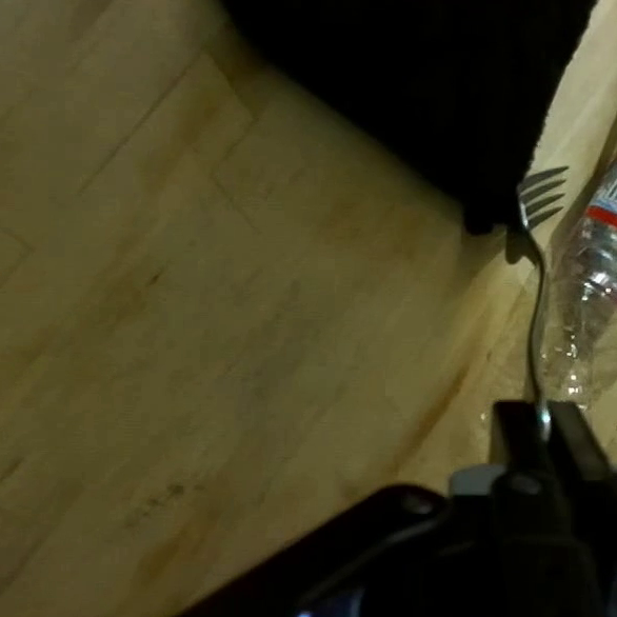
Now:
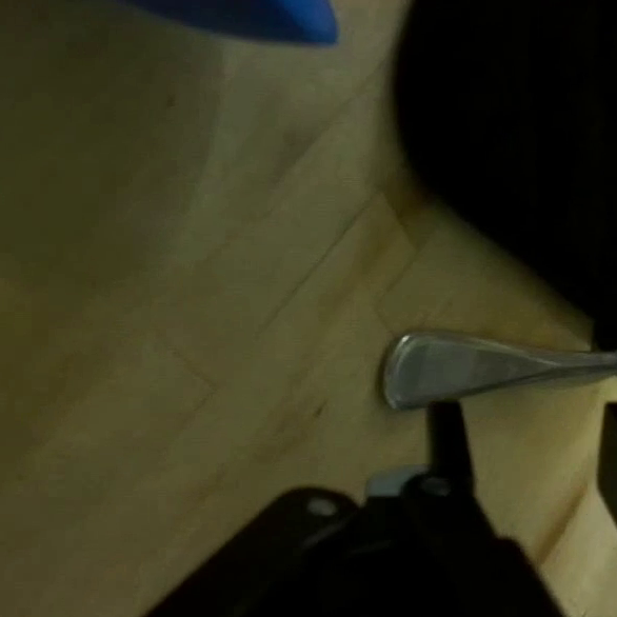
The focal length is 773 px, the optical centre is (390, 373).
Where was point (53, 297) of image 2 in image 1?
out of view
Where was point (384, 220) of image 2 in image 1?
[213, 82]
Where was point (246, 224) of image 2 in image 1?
[49, 79]
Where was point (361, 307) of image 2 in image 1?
[194, 174]
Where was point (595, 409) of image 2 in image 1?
[473, 290]
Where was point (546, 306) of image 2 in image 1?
[411, 183]
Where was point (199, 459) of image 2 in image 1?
[21, 321]
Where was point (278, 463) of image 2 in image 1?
[113, 329]
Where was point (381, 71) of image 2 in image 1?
out of view
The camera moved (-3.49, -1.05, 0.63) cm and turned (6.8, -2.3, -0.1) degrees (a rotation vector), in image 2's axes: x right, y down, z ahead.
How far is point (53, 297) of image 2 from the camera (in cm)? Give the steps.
In image 1: out of view, so can't triangulate
Depth ≈ 14.4 cm
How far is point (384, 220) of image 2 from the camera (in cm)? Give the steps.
In image 1: (213, 82)
Lens distortion: small
Without the rotation = (213, 82) rotated by (-6.8, 2.3, 0.1) degrees = (252, 184)
Parallax in x = 252 − 384 = -132 px
Pixels from centre = 252 − 390 = -138 px
Depth = (focal length × move right − pixels from centre × move ahead) ÷ parallax = (773 × (-3.49) − (-138) × 0.63) ÷ (-132) = (-2697.77 − (-86.94)) ÷ (-132) = -2610.83 ÷ (-132) = 19.8 cm
